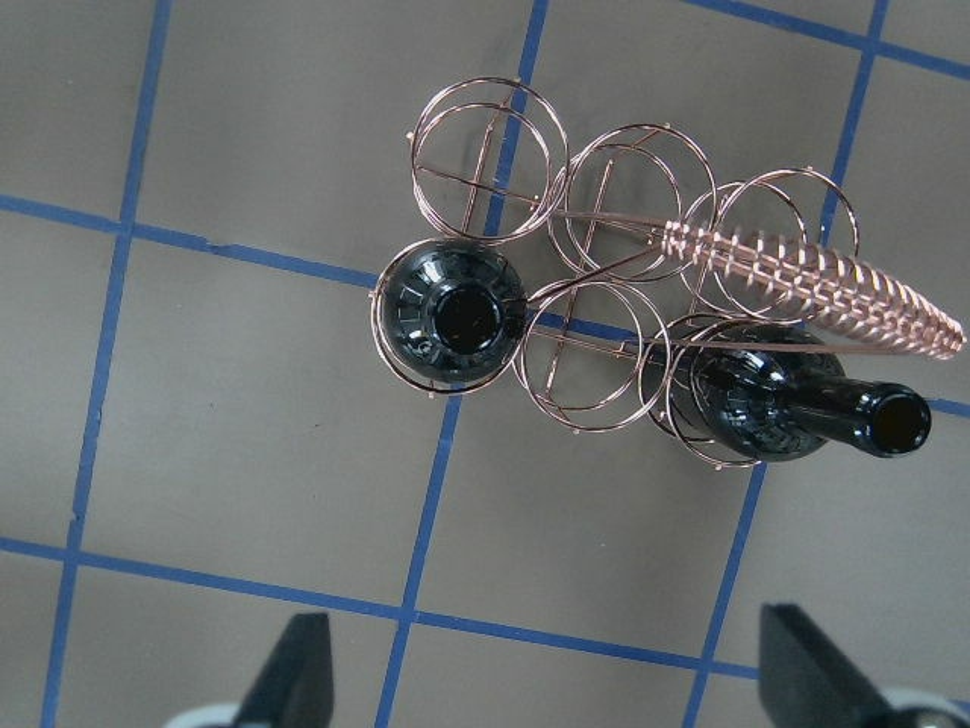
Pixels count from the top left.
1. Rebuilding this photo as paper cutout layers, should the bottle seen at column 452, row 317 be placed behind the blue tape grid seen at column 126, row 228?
No.
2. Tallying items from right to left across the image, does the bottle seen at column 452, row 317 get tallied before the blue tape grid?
Yes.
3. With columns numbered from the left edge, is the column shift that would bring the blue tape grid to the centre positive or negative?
Positive.
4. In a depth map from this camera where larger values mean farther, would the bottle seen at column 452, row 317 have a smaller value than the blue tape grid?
Yes.
